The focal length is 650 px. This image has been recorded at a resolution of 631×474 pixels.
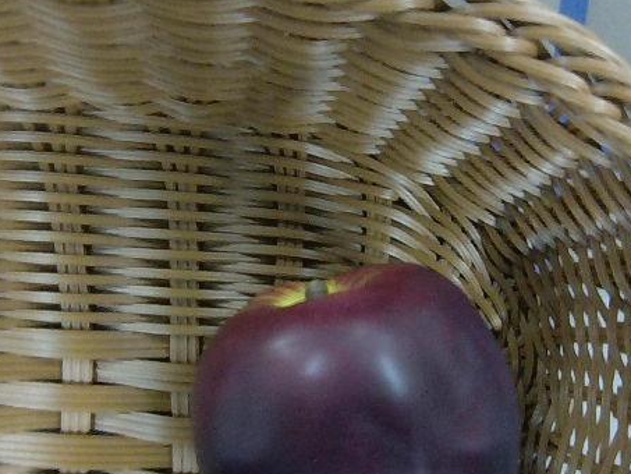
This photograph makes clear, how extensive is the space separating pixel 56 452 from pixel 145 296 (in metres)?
0.055

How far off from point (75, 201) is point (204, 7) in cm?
7.5

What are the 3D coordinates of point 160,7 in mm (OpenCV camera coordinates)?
(-35, -52, 152)

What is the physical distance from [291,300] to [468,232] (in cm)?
8.0

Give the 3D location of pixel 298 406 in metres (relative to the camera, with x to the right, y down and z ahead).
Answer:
(-0.004, 0.039, 0.147)

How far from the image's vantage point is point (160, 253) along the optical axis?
19.8 centimetres

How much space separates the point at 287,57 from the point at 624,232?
103 mm

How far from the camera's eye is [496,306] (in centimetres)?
21.7

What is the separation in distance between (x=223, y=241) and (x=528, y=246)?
3.82 inches

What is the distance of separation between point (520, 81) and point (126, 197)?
0.116 m

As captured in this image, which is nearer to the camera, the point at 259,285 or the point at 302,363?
the point at 302,363

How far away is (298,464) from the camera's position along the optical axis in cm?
14.8

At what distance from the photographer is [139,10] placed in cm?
15.4

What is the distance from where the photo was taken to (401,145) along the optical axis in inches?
7.79

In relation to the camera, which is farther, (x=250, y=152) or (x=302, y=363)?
(x=250, y=152)

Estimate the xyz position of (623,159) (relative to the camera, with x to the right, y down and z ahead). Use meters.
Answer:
(0.077, -0.019, 0.159)

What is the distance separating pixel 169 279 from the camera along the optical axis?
0.201 m

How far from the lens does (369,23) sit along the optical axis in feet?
0.495

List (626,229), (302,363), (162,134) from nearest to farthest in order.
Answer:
(302,363), (626,229), (162,134)

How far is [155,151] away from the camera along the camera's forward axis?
198mm

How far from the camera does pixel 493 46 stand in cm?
14.7

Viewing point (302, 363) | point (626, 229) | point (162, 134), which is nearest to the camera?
point (302, 363)
